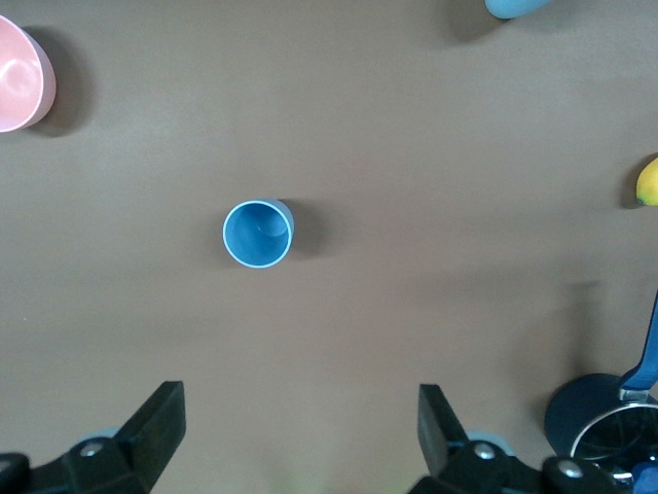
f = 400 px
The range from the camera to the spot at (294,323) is 59.3 cm.
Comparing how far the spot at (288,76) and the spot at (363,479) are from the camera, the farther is the spot at (363,479).
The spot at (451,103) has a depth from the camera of 51.1 cm.
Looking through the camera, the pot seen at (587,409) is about 54.0 cm away.
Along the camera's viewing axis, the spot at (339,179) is 54.0 cm out.
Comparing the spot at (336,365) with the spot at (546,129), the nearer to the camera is the spot at (546,129).
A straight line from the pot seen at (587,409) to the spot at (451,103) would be 45.3 cm long.
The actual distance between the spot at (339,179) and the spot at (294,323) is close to 22.2 cm.
